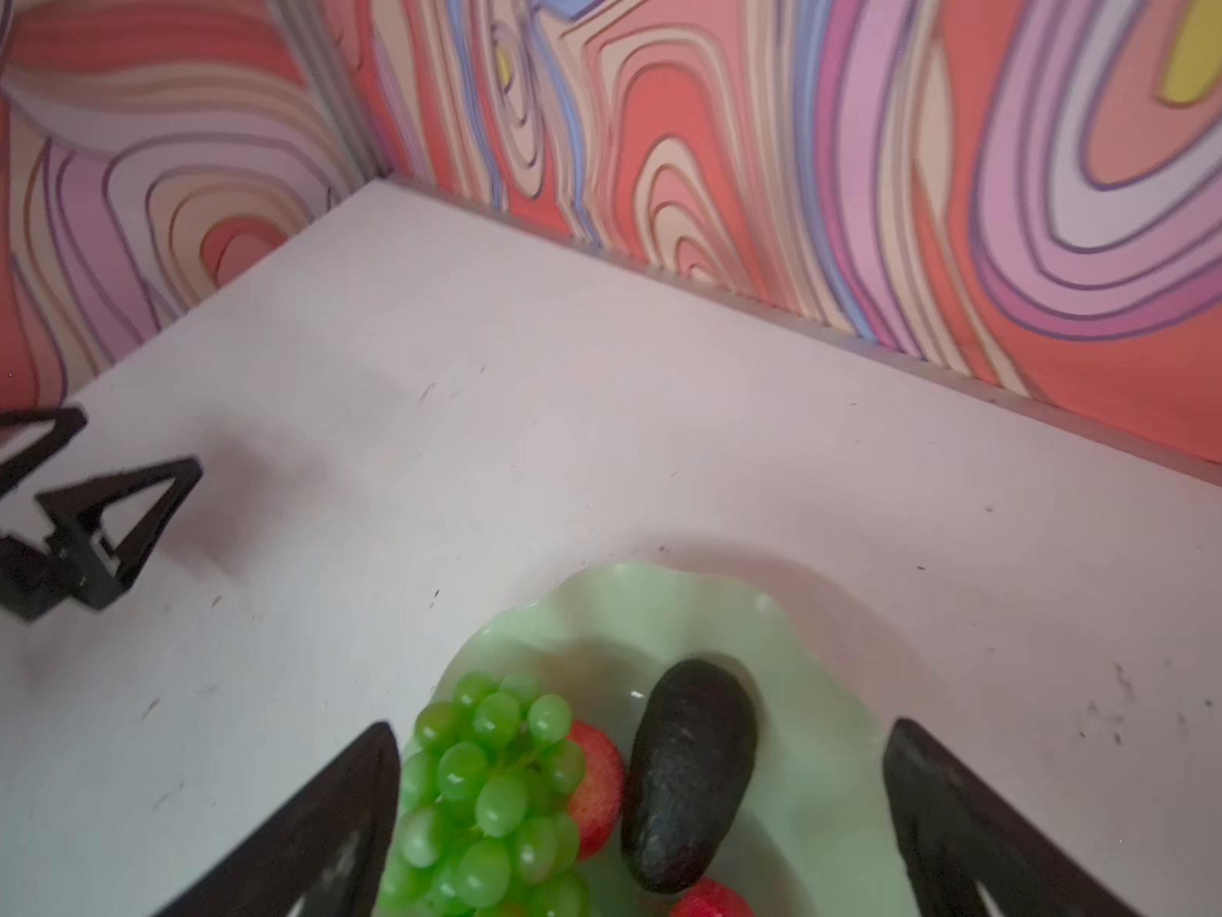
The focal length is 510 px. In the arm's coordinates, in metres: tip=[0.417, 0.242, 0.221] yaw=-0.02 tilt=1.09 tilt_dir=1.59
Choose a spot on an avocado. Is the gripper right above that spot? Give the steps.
Avocado: at (688, 774)
Spot straight below the gripper: (666, 802)
Offset right in the picture ≈ 0.010 m
Offset up in the picture ≈ 0.009 m
Picture right, in the arm's axes = (cos(yaw), sin(yaw)) = (cos(-0.02), sin(-0.02)) = (1.000, -0.020)
Picture up, in the arm's axes = (-sin(yaw), cos(yaw)) = (0.020, 1.000)
Move = offset right × picture right + offset up × picture up = 0.010 × (1.000, -0.020) + 0.009 × (0.020, 1.000) = (0.010, 0.009) m
Goal = tip + move = (0.417, 0.242) + (0.010, 0.009) = (0.427, 0.251) m
Length of the move = √(0.010² + 0.009²) = 0.013 m
Lined up (within 0.02 m)? 0.013 < 0.02, so yes
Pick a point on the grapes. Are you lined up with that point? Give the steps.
Grapes: at (495, 790)
Spot straight below the gripper: (666, 802)
Offset right in the picture ≈ -0.061 m
Offset up in the picture ≈ 0.001 m
Picture right, in the arm's axes = (cos(yaw), sin(yaw)) = (cos(-0.02), sin(-0.02)) = (1.000, -0.020)
Picture up, in the arm's axes = (-sin(yaw), cos(yaw)) = (0.020, 1.000)
Move = offset right × picture right + offset up × picture up = -0.061 × (1.000, -0.020) + 0.001 × (0.020, 1.000) = (-0.061, 0.002) m
Goal = tip + move = (0.417, 0.242) + (-0.061, 0.002) = (0.356, 0.244) m
Length of the move = √((-0.061)² + 0.002²) = 0.061 m
Lined up (within 0.02 m)? 0.061 ≥ 0.02, so no
